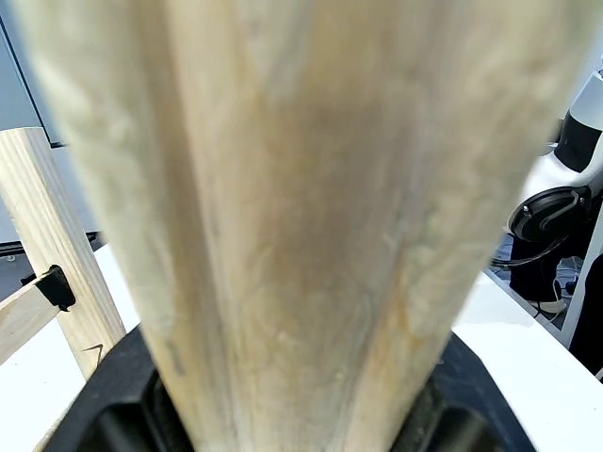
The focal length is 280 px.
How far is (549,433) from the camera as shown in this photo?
0.655 ft

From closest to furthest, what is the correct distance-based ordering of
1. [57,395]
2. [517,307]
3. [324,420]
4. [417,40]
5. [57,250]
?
1. [417,40]
2. [324,420]
3. [57,250]
4. [57,395]
5. [517,307]

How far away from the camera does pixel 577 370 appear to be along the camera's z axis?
0.25 metres

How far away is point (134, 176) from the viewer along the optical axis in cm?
4.4

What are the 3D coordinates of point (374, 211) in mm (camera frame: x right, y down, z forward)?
(12, -6, 47)

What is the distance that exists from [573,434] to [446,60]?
0.927 feet

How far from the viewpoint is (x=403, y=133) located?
0.141 ft

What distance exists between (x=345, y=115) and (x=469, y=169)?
0.83 inches

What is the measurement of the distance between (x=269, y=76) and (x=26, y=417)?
1.083 ft

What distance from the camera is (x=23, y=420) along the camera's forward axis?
0.735 ft

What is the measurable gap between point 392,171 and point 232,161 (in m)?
0.03

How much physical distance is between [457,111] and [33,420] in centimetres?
34.0

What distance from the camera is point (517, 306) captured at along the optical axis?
1.050 feet

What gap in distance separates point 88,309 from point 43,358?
186 mm

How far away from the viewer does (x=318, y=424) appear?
64mm

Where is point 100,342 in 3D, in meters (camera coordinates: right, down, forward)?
(-0.128, 0.061, 0.183)

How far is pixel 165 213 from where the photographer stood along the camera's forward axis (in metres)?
0.05

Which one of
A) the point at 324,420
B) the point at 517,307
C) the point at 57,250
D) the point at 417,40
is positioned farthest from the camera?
the point at 517,307

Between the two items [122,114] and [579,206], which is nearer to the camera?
[122,114]

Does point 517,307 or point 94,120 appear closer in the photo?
point 94,120

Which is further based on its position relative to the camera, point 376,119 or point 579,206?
point 579,206

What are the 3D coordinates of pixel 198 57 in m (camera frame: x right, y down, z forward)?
(-0.014, -0.026, 0.040)

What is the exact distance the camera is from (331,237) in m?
0.05
